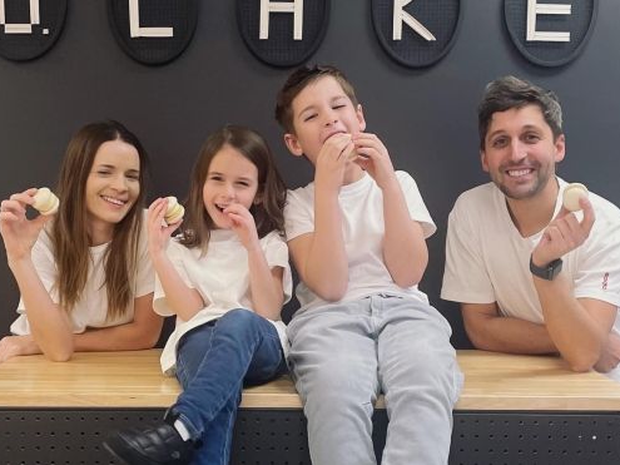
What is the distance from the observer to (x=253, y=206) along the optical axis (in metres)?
2.06

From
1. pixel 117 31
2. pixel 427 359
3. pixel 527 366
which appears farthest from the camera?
pixel 117 31

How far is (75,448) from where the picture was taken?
165 centimetres

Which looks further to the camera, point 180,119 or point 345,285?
point 180,119

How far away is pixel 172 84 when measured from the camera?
2.34 meters

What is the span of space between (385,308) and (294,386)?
32 cm

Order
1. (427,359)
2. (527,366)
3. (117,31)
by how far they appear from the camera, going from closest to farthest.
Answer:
(427,359) → (527,366) → (117,31)

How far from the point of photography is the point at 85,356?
2.01 m

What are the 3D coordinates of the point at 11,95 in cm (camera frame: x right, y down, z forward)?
(-98, -45, 233)

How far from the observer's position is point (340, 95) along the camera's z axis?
6.46 feet

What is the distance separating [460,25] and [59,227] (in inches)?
54.9

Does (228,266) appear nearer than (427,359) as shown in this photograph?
No

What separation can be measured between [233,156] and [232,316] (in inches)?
19.6

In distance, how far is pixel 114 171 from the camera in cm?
207

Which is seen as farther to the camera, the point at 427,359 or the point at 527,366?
the point at 527,366

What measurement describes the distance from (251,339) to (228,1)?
1.19 metres

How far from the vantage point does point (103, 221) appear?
212cm

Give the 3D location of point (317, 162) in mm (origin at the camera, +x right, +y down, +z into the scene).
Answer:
(20, -185, 1877)

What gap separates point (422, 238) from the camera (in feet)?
6.28

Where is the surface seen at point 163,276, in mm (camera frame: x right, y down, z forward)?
(-383, 115, 1857)

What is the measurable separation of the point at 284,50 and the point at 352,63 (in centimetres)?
23

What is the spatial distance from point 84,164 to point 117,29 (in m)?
0.51

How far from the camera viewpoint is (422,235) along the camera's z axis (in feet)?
6.37
